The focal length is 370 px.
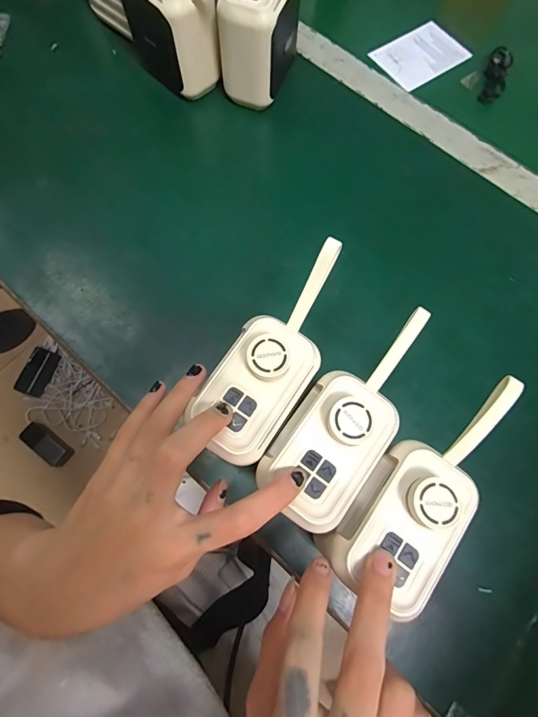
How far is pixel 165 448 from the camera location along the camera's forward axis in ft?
0.544

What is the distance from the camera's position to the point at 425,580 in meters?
0.187

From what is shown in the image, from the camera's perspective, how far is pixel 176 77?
368 millimetres

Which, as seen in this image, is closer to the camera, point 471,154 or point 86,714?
point 86,714

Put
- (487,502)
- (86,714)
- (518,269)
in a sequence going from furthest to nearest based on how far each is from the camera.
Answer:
(518,269), (487,502), (86,714)

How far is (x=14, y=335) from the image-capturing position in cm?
110.4

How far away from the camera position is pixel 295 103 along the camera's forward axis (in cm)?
40.0

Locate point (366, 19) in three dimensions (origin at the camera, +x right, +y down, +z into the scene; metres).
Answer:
(0.177, -0.615, 0.668)

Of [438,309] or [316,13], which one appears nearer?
[438,309]

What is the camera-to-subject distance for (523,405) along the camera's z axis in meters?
0.308

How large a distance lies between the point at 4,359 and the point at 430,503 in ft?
4.212

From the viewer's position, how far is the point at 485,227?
0.350 metres

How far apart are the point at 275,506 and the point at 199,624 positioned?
25.2 centimetres

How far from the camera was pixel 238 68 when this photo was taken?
13.80 inches

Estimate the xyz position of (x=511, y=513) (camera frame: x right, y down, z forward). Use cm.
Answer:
(19.1, 12.2, 28.9)

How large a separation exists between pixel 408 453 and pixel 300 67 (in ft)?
1.392

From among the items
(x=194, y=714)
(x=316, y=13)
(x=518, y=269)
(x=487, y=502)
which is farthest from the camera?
(x=316, y=13)

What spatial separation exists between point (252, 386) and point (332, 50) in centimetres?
42.5

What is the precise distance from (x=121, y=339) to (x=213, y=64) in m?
0.289

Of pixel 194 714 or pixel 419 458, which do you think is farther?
pixel 194 714

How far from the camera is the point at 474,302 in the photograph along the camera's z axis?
12.88 inches

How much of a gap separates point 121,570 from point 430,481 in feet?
0.522

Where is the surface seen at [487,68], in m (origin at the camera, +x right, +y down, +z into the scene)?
(0.247, -0.329, 0.417)
